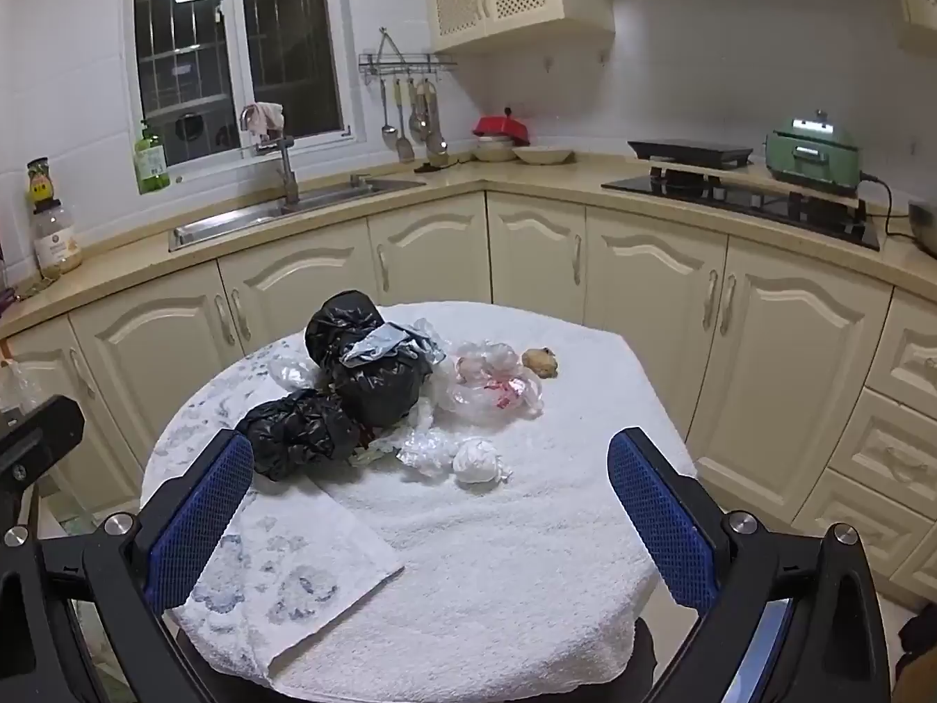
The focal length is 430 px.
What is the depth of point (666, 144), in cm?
85.0
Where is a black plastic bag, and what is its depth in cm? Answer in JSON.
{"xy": [299, 429], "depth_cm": 33.0}
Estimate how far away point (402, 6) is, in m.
1.483
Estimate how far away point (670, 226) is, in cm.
82.1
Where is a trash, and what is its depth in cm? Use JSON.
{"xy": [477, 464], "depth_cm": 31.6}
